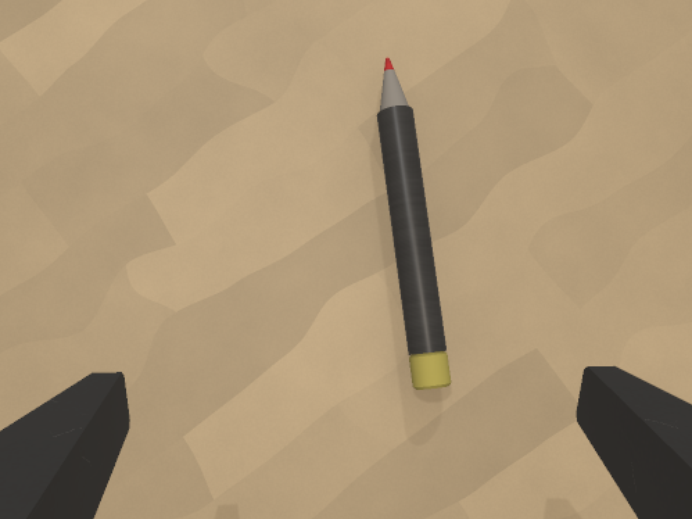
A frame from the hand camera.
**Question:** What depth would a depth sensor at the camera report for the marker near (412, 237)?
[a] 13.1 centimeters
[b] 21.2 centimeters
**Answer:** b

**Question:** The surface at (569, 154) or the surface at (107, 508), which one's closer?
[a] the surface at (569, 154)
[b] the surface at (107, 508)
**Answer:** b

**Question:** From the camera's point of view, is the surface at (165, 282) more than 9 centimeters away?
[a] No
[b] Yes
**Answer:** b

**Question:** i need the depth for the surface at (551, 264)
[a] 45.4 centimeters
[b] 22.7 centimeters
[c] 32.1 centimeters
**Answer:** b

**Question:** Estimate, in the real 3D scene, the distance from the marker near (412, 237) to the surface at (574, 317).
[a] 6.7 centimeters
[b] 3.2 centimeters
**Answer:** a

